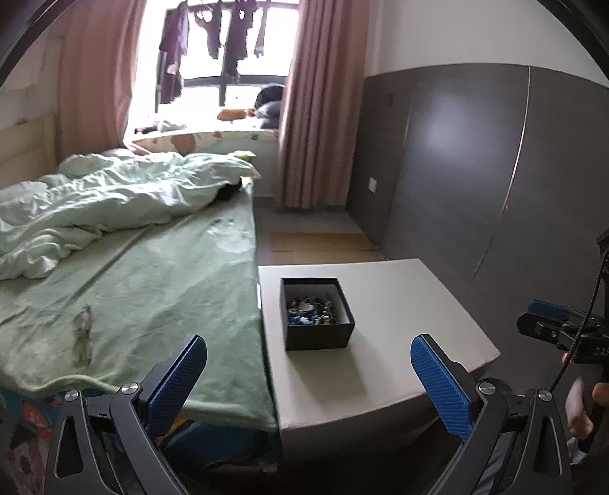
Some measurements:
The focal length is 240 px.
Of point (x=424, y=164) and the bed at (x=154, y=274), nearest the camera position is the bed at (x=154, y=274).
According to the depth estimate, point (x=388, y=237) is 142.7 cm from the camera.
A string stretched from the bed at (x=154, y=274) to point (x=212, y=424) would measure 36.2 cm.
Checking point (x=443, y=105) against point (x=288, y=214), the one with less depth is point (x=443, y=105).
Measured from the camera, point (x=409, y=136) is 114.8 cm away.
